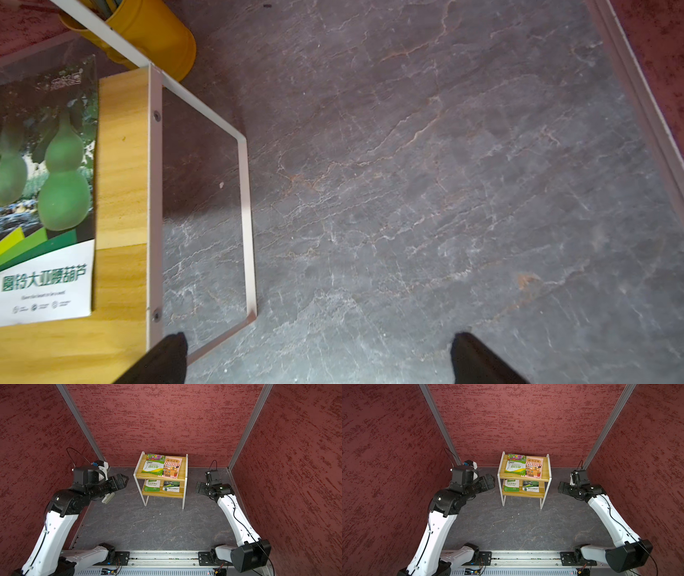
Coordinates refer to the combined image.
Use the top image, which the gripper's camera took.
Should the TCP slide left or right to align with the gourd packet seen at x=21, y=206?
left
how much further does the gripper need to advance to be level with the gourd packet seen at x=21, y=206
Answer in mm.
around 111 millimeters
